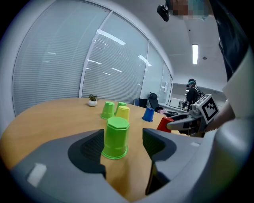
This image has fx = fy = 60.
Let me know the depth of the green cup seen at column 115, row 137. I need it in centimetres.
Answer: ~9.6 centimetres
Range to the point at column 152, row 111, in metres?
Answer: ~0.341 metres
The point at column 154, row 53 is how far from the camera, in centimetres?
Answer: ~137.5 centimetres
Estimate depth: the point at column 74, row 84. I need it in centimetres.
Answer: ~55.1 centimetres
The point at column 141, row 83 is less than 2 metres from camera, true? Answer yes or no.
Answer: Yes
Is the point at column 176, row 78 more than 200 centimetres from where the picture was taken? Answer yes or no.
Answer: Yes
